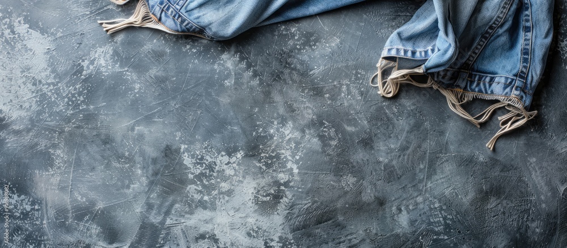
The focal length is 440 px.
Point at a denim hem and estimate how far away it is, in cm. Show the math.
Position in the image: (483, 85)
Edge pixels: (430, 75), (530, 94)
Apparent size = sqrt((530 - 430)^2 + (94 - 75)^2) = 102 px
Actual size: about 17.0 cm
Depth = focal length * actual size / apparent size = 440 * 17.0 / 102 = 73.3 cm
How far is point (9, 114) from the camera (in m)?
0.751
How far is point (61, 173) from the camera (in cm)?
75.4
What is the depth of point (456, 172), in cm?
75.2
